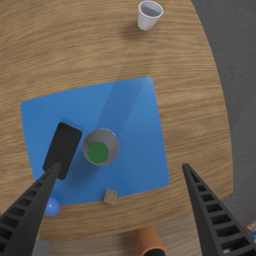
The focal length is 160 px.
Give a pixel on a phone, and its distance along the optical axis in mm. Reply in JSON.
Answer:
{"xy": [63, 148], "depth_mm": 390}

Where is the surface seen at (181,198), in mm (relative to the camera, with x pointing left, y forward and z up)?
(-164, 436, -218)

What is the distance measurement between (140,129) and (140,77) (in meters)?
0.142

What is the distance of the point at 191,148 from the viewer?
1.432ft

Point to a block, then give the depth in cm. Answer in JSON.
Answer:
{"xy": [110, 196], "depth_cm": 38.3}

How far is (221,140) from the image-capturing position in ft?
1.471

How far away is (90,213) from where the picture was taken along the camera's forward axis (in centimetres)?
40.7

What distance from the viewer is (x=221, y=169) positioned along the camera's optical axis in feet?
1.478

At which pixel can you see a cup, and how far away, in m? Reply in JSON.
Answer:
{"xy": [149, 11], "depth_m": 0.377}

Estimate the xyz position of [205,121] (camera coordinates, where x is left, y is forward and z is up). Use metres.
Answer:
(-0.236, 0.441, 0.019)

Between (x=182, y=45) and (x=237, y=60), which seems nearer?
(x=182, y=45)

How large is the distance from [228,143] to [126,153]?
1.116 feet

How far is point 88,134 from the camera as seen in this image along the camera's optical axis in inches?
10.61

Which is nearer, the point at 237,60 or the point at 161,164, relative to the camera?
the point at 161,164

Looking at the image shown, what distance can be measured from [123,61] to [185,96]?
0.201 metres

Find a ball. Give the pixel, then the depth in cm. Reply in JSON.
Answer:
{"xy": [52, 207], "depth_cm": 34.7}

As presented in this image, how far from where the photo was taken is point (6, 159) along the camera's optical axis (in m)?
0.378

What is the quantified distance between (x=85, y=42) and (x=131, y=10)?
190 mm

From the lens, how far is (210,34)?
3.561ft

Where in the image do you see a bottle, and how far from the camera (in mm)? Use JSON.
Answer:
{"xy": [99, 149], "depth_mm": 219}

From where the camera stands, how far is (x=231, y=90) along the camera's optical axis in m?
1.106
